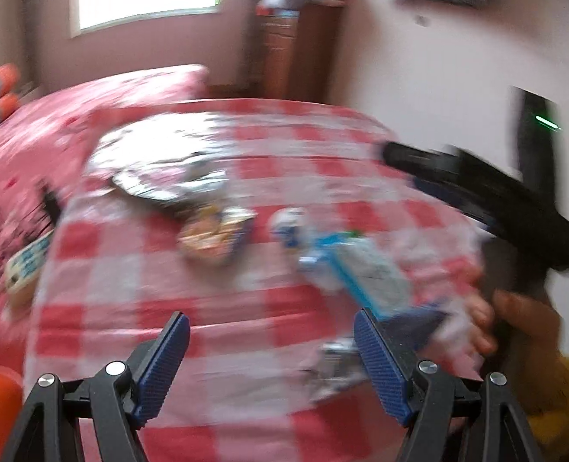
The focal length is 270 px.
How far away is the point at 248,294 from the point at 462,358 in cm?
23.0

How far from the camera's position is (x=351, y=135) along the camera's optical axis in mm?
489

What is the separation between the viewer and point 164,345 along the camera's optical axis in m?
0.08

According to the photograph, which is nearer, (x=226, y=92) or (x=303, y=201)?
(x=303, y=201)

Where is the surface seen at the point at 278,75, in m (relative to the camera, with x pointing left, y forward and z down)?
(0.029, 1.588, -1.061)

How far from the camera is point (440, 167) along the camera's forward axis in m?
0.13

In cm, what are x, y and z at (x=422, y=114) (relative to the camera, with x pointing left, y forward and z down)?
(-54.7, 87.4, -46.4)

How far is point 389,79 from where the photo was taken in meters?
1.00

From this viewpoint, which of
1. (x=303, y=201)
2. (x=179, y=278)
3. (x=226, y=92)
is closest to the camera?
(x=179, y=278)

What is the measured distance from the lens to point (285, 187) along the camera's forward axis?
1.116 ft

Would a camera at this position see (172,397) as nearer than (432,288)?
Yes

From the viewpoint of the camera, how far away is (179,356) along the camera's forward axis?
0.09 meters

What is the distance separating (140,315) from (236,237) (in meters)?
0.12

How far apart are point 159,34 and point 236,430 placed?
278.2 cm

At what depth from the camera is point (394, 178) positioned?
405 millimetres

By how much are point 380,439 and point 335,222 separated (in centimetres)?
23.4

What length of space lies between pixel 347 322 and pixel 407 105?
1.05 m

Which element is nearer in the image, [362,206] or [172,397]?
[172,397]

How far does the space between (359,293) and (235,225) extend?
138mm

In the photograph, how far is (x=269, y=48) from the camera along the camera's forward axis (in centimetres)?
170.2

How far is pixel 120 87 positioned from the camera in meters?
1.00

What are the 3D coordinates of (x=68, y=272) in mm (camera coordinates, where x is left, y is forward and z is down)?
(222, 205, 40)

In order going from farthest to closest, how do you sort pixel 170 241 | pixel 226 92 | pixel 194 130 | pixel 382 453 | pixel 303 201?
pixel 226 92 > pixel 194 130 > pixel 303 201 > pixel 170 241 > pixel 382 453
